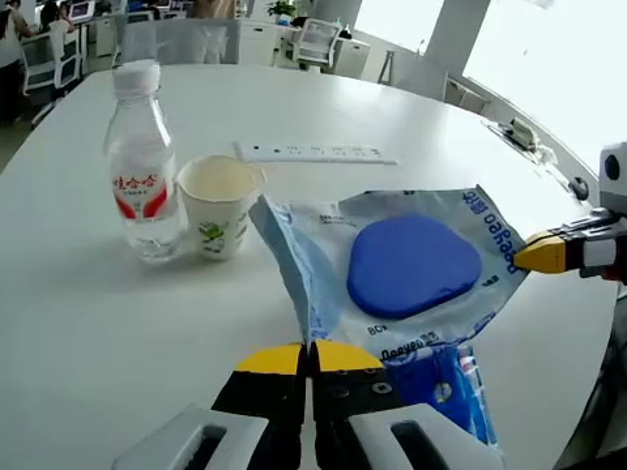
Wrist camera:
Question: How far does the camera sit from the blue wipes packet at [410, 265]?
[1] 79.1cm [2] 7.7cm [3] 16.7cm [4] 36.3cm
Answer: 3

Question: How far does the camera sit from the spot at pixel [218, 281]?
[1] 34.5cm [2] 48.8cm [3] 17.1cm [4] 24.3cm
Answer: 4

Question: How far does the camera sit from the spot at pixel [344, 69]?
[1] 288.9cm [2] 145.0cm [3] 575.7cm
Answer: 1

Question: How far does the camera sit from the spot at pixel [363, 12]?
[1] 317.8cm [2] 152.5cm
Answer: 1

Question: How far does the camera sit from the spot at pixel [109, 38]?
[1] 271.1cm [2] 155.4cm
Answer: 1

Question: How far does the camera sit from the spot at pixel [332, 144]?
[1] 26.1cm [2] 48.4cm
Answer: 2

